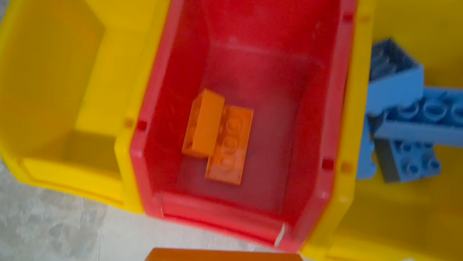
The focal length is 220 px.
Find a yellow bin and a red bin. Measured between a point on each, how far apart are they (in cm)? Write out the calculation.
Yellow bin: pixel (416, 227), depth ~ 17.9 cm
Red bin: pixel (250, 219), depth ~ 15.3 cm
Gap across the image ~ 14.2 cm
Depth gap = 17.9 - 15.3 = 2.6 cm
Straight-line distance = sqrt(gap across the image**2 + depth gap**2) = sqrt(14.2**2 + 2.6**2) = 14.4 cm
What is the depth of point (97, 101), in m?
0.226
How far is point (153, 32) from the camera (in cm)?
14.4
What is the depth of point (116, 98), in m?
0.225
